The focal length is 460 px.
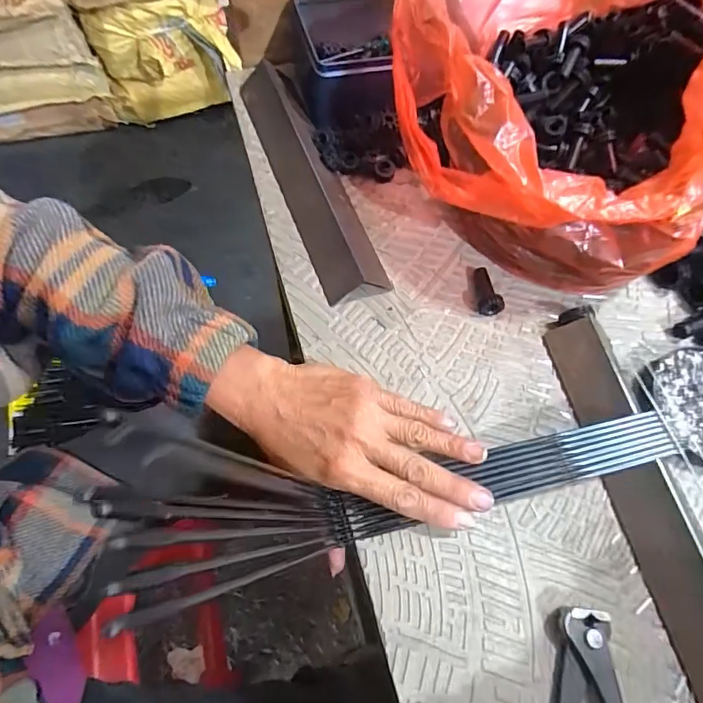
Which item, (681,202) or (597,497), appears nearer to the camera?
(681,202)

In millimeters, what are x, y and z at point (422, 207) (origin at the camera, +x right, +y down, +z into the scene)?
(60, -122, 391)

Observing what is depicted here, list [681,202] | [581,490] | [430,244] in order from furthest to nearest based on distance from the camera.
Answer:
[430,244], [581,490], [681,202]

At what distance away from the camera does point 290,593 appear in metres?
0.979

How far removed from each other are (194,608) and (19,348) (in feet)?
2.628

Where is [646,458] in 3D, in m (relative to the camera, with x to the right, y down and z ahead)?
(0.182, 0.066, 0.286)

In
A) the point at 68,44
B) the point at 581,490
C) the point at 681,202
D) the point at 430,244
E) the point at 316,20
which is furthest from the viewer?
the point at 68,44

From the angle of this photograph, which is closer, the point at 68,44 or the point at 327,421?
the point at 327,421

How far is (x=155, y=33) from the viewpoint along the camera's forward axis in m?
1.339

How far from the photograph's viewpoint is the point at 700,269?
0.358m

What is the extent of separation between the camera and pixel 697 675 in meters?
0.259

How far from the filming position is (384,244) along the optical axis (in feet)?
1.218

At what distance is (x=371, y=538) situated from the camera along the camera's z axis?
0.925 feet

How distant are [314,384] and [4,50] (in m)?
1.550

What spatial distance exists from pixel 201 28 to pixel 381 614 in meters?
1.661

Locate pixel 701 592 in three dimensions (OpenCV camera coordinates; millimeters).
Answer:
(204, 140, 270)

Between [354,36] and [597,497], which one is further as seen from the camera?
[354,36]

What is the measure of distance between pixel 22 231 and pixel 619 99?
0.471 m

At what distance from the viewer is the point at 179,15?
4.379 ft

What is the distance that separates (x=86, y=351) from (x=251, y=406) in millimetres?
112

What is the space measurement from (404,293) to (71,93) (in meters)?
1.539

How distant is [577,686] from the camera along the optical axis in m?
0.254

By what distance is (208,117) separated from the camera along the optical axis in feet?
5.066
